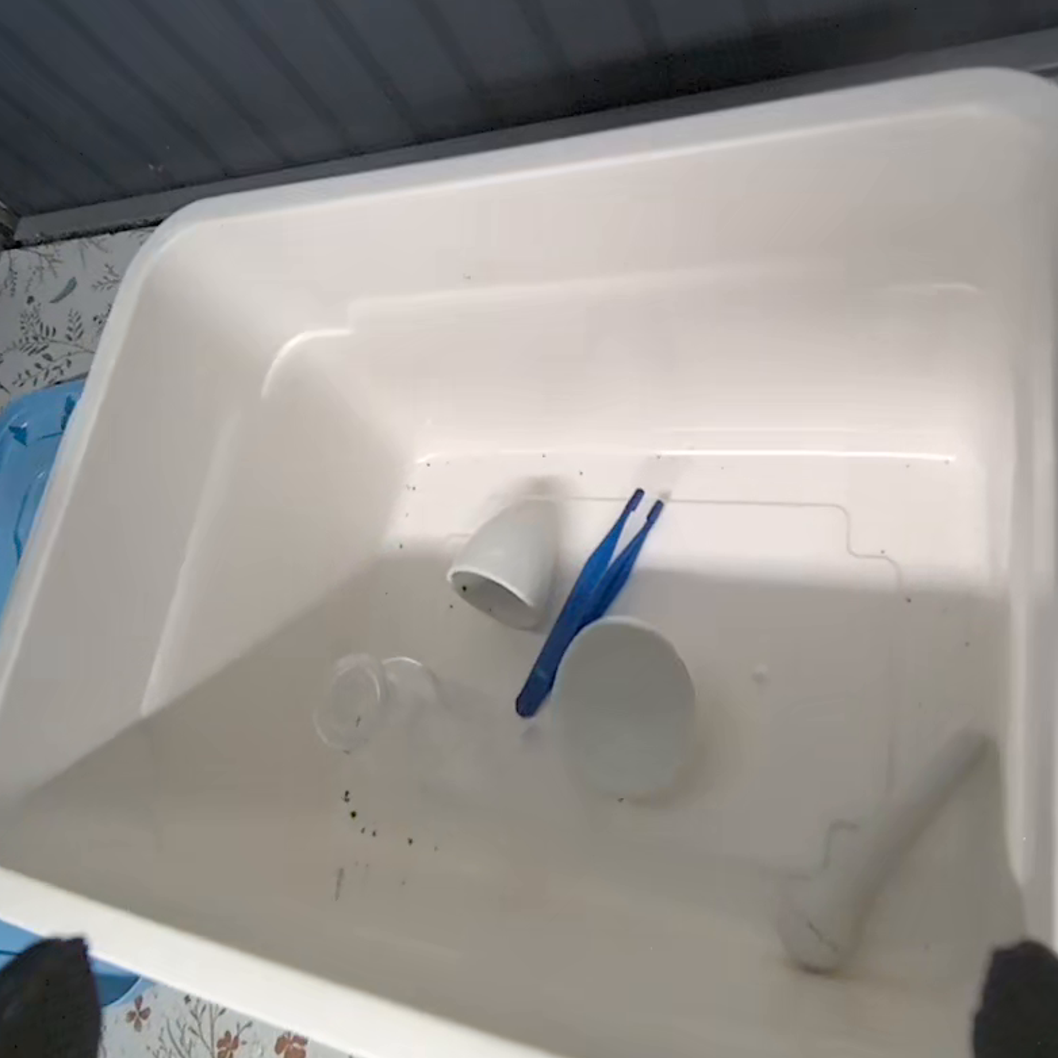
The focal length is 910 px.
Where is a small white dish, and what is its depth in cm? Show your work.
Position in the image: (627, 689)
Edges: (554, 706), (693, 706)
Size in the image = 693 - 554 = 139 px
Physical size ≈ 6.1 cm
Distance from the camera = focal length · physical size / size in the image = 910 · 6.1 / 139 = 39.9 cm
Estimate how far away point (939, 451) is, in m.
0.369
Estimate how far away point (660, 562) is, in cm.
40.4
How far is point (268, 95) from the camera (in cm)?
58.4
